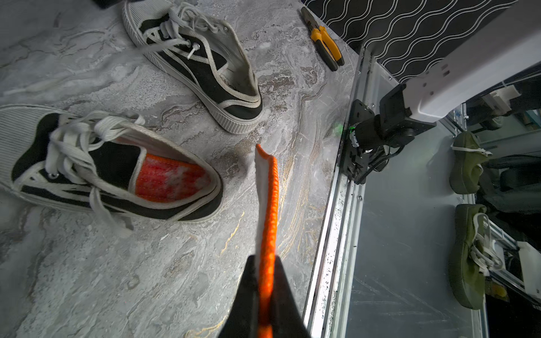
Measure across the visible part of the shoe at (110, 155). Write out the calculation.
Actual size ≈ 8.5 cm
Edge pixels: (104, 214), (116, 114)
Apparent size = √((116 - 104)² + (214 - 114)²) = 101 px
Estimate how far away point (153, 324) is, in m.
0.220
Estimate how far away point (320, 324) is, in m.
0.307
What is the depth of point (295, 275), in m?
0.310
